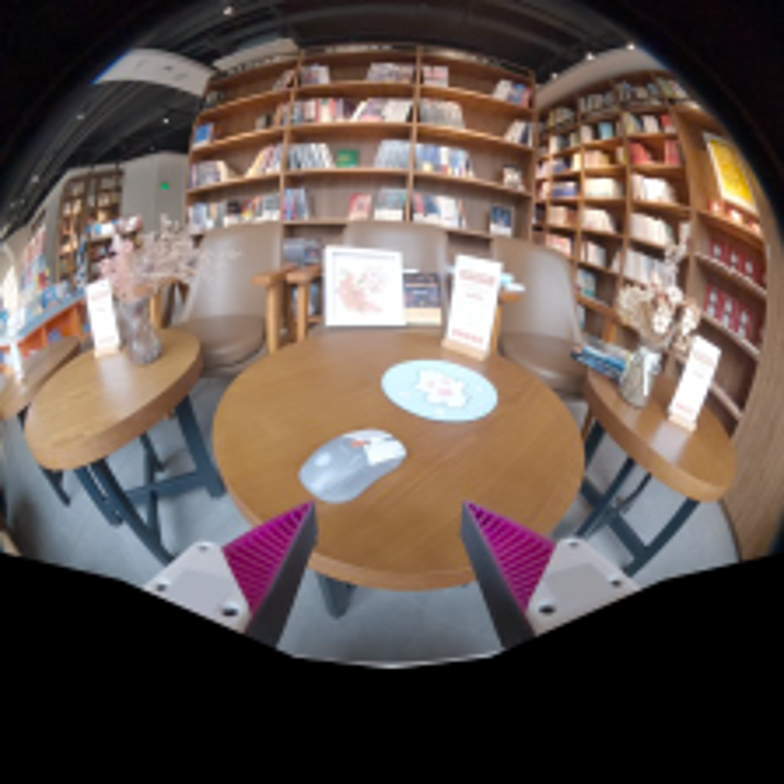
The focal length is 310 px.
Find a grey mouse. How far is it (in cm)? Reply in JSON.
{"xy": [341, 470], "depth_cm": 30.1}
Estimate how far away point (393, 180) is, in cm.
183.5
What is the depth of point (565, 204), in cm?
279.0
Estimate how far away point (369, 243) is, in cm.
115.0
